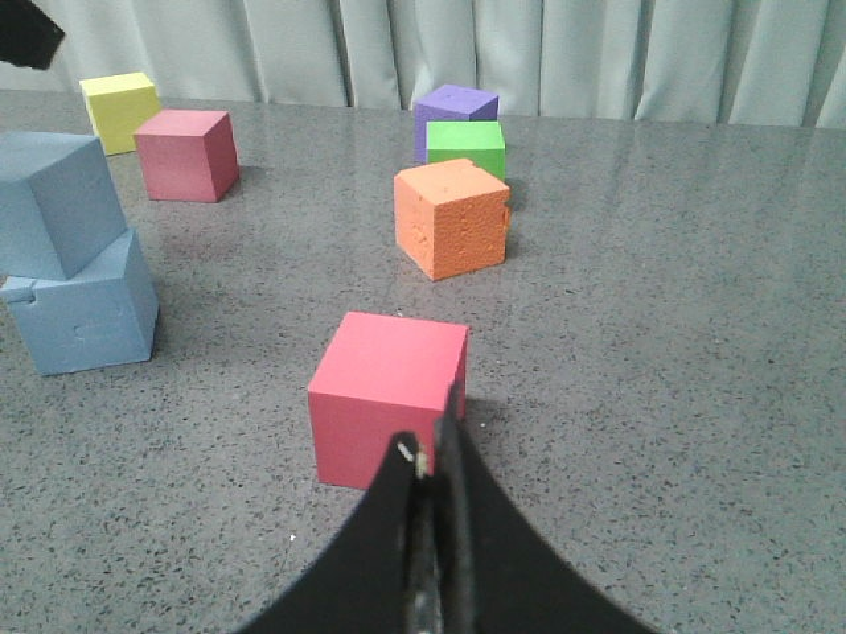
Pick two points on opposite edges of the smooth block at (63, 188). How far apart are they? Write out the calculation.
Actual size ~ 8.2 cm
Opposite edges: (63, 134), (63, 279)
Size in the image = 279 - 134 = 145 px
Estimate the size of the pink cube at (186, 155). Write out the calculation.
Actual size ~ 8.2 cm
Opposite edges: (139, 155), (235, 155)
Size in the image = 235 - 139 = 96 px
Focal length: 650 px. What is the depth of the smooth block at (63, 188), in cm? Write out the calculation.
Depth = focal length * actual size / size in the image = 650 * 8.2 / 145 = 36.8 cm
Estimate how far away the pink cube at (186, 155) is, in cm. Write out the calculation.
Depth = focal length * actual size / size in the image = 650 * 8.2 / 96 = 55.5 cm
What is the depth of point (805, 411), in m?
0.351
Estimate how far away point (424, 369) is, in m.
0.292
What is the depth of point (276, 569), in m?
0.277
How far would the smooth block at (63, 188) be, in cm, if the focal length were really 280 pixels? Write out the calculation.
Depth = focal length * actual size / size in the image = 280 * 8.2 / 145 = 15.8 cm
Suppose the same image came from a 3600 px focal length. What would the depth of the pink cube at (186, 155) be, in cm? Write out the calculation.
Depth = focal length * actual size / size in the image = 3600 * 8.2 / 96 = 307.5 cm
